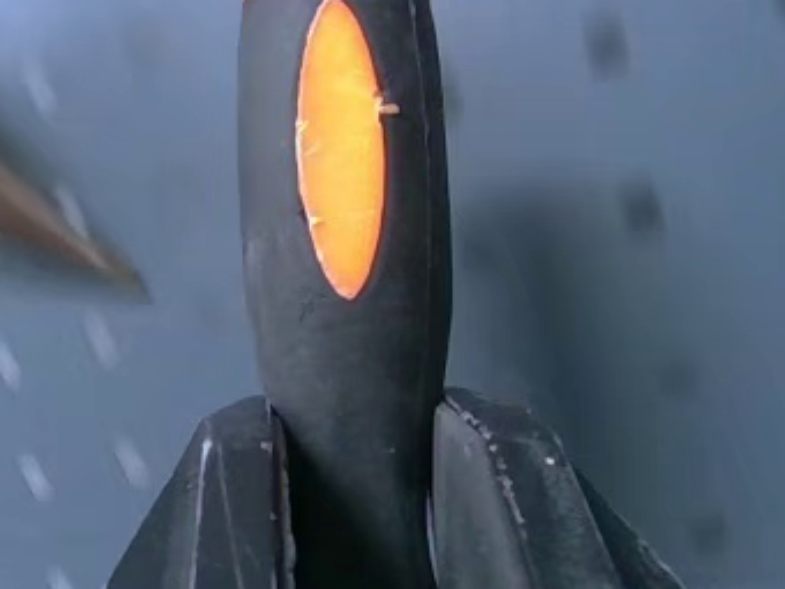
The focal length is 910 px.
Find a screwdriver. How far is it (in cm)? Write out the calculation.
Pixel: (340, 252)
Edge pixels: (264, 392), (441, 383)
Size in pixels = sqrt((441 - 264)**2 + (392 - 383)**2) = 177 px
Physical size ~ 1.8 cm
Depth = focal length * physical size / size in pixels = 910 * 1.8 / 177 = 9.3 cm
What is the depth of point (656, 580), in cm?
6.9
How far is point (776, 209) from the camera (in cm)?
14.9
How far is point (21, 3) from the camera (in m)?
0.175
